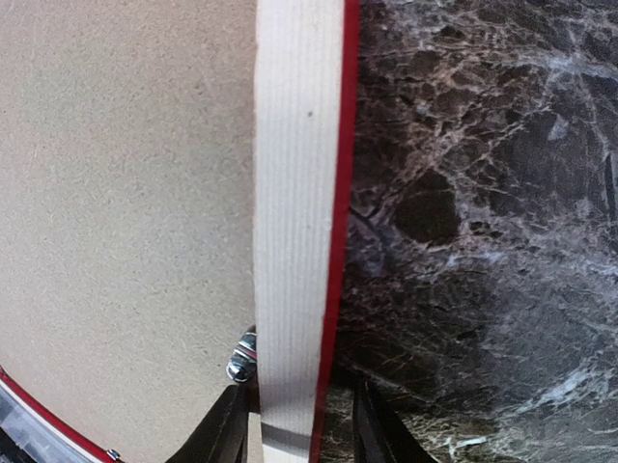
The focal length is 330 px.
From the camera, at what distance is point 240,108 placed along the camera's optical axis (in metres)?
0.071

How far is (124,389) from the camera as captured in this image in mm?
122

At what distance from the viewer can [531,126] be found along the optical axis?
0.191 feet

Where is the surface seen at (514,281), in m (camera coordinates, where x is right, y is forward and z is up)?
(0.053, 0.070, -0.012)

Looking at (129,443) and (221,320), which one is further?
(129,443)

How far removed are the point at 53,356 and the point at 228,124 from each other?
16.4 centimetres

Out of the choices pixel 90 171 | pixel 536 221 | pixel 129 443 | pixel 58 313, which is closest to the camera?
pixel 536 221

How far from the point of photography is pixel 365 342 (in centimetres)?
8.8

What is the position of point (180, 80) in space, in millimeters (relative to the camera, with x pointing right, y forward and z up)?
(-30, 72, 38)

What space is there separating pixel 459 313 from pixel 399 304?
0.054 ft

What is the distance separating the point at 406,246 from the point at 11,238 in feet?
0.553

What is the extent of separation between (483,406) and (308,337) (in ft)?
0.221

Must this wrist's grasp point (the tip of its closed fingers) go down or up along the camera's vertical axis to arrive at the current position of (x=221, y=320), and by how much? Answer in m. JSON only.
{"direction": "up", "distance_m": 0.026}

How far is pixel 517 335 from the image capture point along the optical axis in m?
0.074

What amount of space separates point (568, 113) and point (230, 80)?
3.08 inches

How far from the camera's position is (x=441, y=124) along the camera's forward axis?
0.065 meters

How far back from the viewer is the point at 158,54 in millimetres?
71

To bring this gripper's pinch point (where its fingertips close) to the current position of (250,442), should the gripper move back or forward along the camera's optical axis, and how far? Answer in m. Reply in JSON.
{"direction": "forward", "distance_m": 0.018}

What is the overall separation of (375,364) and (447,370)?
2.2cm

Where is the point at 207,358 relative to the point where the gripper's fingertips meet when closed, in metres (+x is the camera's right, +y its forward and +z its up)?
(-0.031, 0.006, 0.011)

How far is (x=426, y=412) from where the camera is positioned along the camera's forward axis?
91 mm

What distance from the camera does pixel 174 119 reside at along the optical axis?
76 mm

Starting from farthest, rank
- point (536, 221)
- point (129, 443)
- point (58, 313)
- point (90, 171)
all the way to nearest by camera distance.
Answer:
point (129, 443) → point (58, 313) → point (90, 171) → point (536, 221)

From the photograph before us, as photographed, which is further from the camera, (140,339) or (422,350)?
(140,339)

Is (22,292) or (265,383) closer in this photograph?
(265,383)

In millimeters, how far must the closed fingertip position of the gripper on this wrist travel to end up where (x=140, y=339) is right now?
61

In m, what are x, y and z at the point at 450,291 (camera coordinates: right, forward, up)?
(0.038, 0.076, -0.015)
